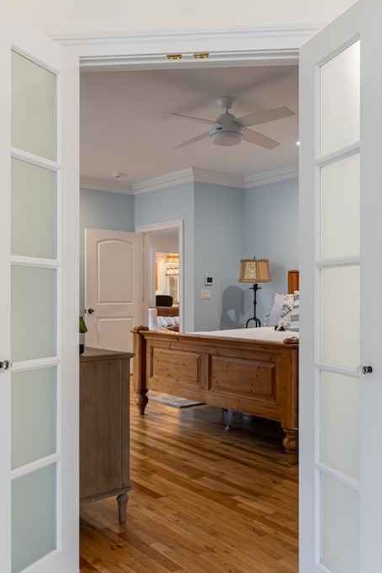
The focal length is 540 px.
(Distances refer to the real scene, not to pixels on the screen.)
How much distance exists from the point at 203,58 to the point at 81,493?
2.07 meters

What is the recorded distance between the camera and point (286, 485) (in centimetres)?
336

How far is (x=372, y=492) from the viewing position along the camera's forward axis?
5.34 ft

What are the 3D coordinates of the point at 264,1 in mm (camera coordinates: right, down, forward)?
(288, -1112, 2188)

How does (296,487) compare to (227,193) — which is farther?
(227,193)

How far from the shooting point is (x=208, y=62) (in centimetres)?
225

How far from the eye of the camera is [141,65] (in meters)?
2.27

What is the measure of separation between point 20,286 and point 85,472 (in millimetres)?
1200

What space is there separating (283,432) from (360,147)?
3.15 metres

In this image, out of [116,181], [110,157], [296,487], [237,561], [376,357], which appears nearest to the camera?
[376,357]

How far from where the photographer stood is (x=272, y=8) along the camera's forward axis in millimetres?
2182

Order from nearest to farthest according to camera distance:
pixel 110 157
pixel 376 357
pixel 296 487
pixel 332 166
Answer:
pixel 376 357
pixel 332 166
pixel 296 487
pixel 110 157

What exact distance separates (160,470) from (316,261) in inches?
88.7

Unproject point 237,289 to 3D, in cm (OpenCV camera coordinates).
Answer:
(64, 5, 740)

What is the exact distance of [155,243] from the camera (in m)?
12.8

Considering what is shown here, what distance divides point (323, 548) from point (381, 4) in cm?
179

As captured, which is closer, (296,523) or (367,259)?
(367,259)

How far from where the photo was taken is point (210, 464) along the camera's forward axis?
377 cm

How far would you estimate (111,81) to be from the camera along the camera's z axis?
404 centimetres

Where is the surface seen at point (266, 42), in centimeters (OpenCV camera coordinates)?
(29, -95, 218)

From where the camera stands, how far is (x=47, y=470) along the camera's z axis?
200cm

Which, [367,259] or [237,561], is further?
[237,561]

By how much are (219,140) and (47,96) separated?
2.62 metres
